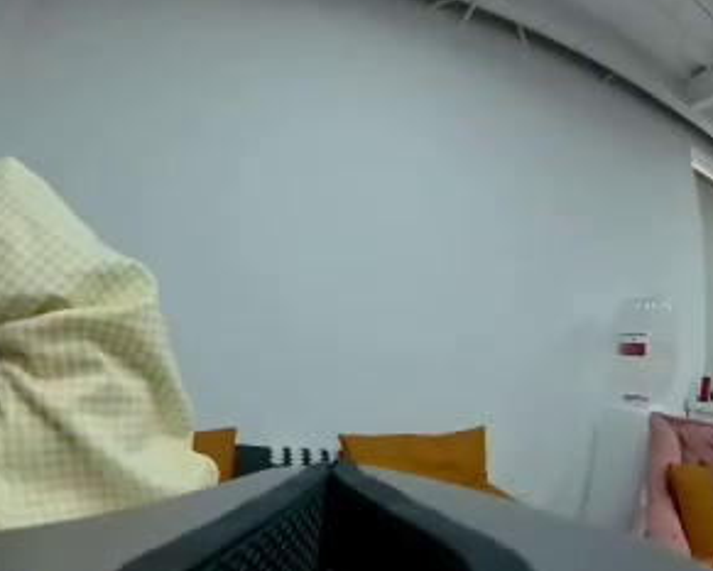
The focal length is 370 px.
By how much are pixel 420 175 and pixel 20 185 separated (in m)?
1.352

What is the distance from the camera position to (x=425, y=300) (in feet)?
4.419

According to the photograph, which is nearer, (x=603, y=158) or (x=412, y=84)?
(x=412, y=84)

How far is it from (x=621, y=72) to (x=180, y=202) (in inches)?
90.78

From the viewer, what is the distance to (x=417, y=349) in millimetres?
1323

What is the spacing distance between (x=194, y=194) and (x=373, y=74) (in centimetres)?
85.1

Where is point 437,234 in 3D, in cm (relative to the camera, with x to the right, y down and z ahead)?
(30.7, -19.4, 138.3)

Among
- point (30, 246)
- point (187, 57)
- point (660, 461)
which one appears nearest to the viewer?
point (30, 246)

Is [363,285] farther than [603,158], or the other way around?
[603,158]

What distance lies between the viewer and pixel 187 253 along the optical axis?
3.737 ft

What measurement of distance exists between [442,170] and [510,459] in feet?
3.964

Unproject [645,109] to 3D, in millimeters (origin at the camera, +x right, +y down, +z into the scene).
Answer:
(1835, -1096, 1877)

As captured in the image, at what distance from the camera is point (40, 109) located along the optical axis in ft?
3.332

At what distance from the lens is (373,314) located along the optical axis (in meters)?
1.289

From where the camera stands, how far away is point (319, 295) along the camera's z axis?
1.244 metres

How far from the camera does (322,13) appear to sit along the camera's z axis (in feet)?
4.383

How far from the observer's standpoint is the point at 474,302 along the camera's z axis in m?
1.402

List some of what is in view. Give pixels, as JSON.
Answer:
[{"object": "cloth", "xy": [6, 356]}]
